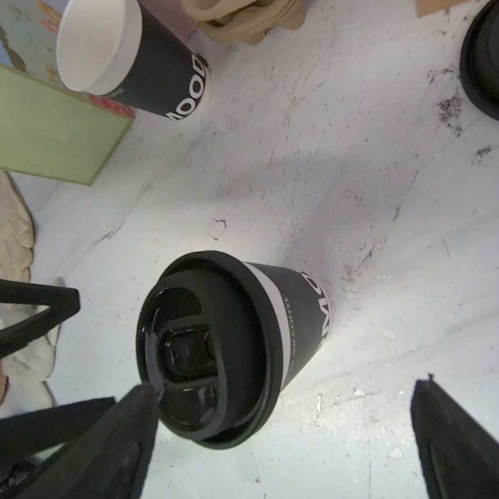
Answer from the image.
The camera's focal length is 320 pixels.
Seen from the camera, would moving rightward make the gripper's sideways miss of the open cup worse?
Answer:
Yes
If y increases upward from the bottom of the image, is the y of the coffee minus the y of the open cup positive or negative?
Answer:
Negative
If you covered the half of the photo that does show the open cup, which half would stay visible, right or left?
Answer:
Right
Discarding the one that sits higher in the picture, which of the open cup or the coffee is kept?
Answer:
The coffee
